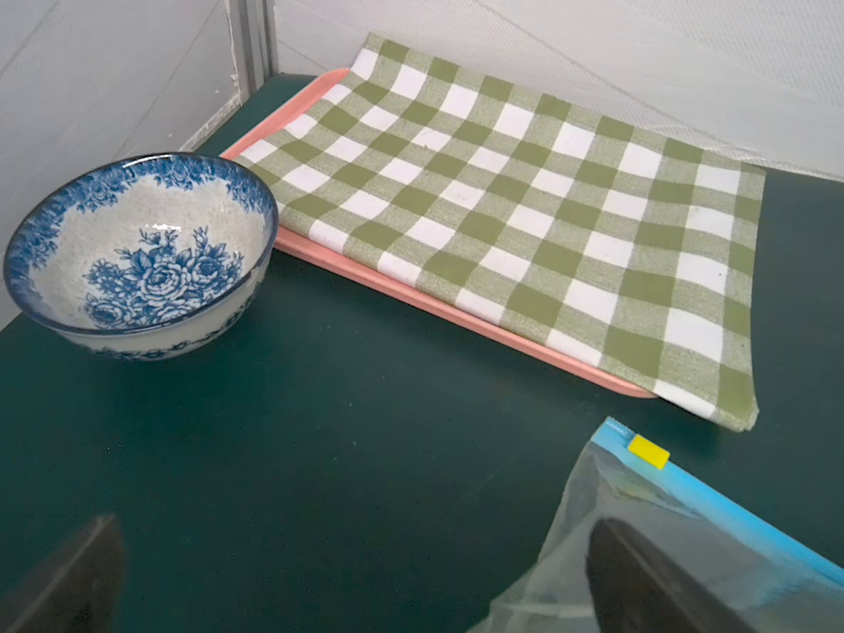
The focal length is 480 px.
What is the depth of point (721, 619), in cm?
6.8
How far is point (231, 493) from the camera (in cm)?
19.5
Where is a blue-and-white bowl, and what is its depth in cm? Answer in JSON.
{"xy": [139, 254], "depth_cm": 25.4}
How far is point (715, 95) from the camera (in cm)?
35.4
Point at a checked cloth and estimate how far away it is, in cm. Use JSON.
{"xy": [557, 218], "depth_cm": 30.2}
